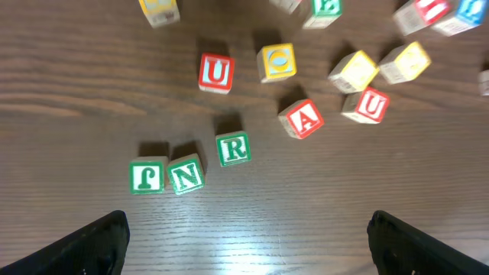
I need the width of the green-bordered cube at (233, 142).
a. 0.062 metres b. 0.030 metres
b. 0.030 metres
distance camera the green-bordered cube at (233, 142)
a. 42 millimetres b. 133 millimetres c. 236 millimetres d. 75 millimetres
c. 236 millimetres
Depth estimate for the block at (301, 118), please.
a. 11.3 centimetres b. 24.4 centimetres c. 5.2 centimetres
b. 24.4 centimetres
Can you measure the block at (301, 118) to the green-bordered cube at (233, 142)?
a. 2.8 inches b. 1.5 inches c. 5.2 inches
a. 2.8 inches
